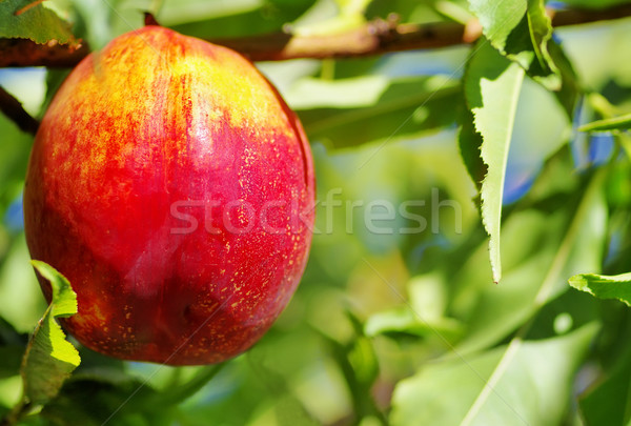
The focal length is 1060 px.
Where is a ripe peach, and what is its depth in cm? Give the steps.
Pixel: (169, 200)
Edge pixels: (147, 26), (191, 361)
Apparent span = sqrt((191 - 147)**2 + (361 - 26)**2) = 338 px
Real span ~ 7.2 cm
Depth = focal length * real span / apparent span = 1060 * 7.2 / 338 = 22.6 cm
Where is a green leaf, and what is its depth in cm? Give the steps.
Pixel: (494, 130)
Edge pixels: (490, 46), (494, 280)
Apparent span = sqrt((494 - 490)**2 + (280 - 46)**2) = 234 px
Real span ~ 5.4 cm
Depth = focal length * real span / apparent span = 1060 * 5.4 / 234 = 24.5 cm
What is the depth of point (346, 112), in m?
0.313
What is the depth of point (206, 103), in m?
0.226
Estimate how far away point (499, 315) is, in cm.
30.1
